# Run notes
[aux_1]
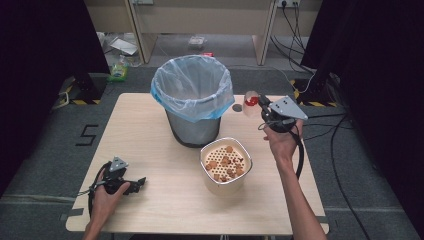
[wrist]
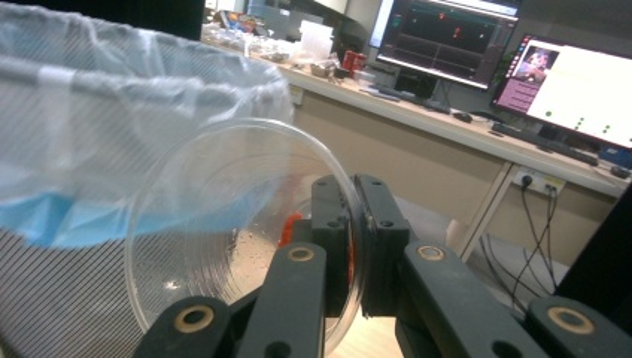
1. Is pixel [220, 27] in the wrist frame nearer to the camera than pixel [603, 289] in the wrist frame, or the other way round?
pixel [603, 289] in the wrist frame
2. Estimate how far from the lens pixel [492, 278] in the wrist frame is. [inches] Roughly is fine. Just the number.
67
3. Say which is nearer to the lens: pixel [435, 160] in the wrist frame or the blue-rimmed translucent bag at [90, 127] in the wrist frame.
blue-rimmed translucent bag at [90, 127] in the wrist frame
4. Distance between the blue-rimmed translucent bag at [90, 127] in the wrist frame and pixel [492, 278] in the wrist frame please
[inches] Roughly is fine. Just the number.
76
